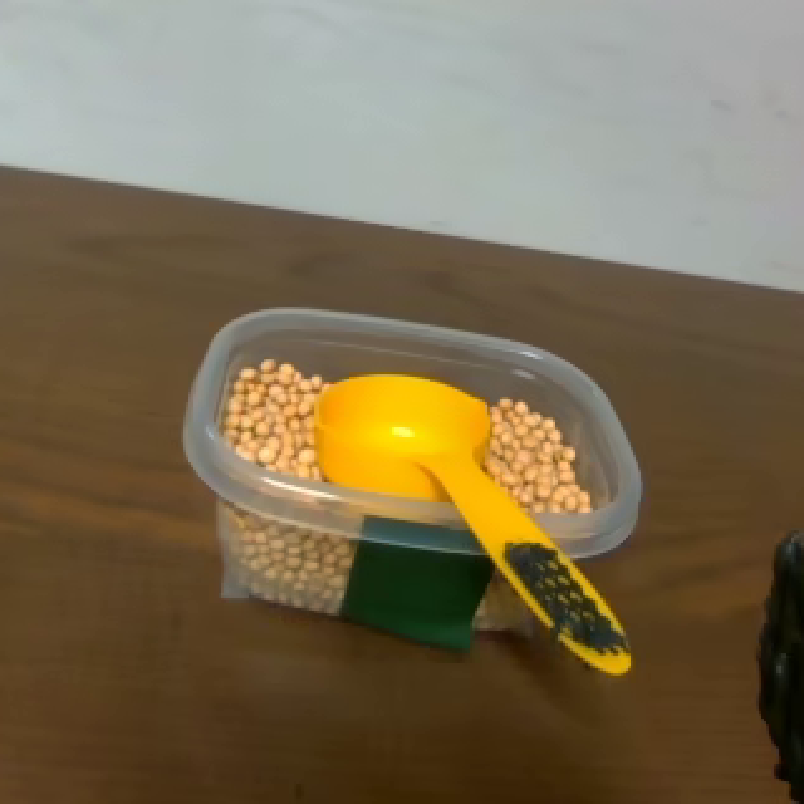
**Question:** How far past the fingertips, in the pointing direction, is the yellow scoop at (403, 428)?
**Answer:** ~7.6 in

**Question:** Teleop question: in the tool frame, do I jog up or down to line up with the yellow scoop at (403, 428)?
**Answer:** down

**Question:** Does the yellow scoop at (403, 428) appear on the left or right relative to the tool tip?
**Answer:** right

